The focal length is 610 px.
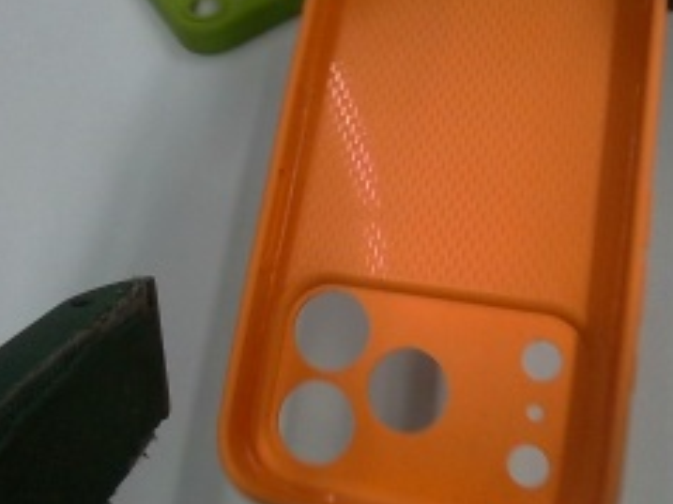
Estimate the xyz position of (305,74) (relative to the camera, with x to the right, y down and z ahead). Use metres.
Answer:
(-0.007, -0.040, 0.142)

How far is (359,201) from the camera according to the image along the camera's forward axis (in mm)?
138

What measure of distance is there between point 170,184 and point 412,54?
0.123m

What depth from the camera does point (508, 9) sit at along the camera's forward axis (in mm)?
141

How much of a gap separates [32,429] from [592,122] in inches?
4.70

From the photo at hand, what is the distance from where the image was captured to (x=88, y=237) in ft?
0.752

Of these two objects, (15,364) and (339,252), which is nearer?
(15,364)

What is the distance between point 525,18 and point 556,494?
4.15 inches

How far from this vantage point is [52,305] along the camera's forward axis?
0.219 meters

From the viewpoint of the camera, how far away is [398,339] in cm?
12.9

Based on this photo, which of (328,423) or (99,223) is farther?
(99,223)

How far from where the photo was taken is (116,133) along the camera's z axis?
9.75 inches

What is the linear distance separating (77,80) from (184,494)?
0.171m

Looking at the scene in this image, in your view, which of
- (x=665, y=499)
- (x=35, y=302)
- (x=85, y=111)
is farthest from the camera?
(x=85, y=111)

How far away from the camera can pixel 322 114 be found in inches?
5.70

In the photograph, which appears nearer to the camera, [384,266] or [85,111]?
[384,266]

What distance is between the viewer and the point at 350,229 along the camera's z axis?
0.450 ft

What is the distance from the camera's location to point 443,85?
0.141 metres

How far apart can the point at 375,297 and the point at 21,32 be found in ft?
0.737

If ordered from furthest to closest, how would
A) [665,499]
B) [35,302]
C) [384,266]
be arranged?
[35,302]
[665,499]
[384,266]

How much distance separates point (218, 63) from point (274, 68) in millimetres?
23

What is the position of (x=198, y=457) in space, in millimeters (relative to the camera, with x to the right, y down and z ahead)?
(-41, 63, 192)

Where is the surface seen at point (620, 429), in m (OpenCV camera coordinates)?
(0.052, 0.033, 0.107)
